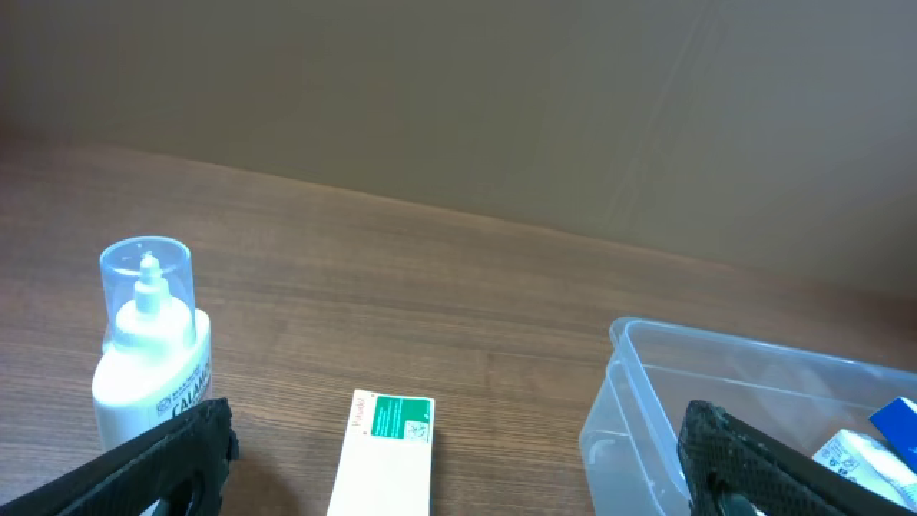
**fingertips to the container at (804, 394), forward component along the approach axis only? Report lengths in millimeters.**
175 mm

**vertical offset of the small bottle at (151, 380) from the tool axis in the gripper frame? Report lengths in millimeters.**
Down 53 mm

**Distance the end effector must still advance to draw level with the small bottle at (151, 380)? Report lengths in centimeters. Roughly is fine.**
7 cm

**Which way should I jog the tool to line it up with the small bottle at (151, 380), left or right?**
Left

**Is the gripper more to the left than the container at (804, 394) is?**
Yes

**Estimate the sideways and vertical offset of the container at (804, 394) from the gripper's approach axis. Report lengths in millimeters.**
Right 238 mm, down 152 mm

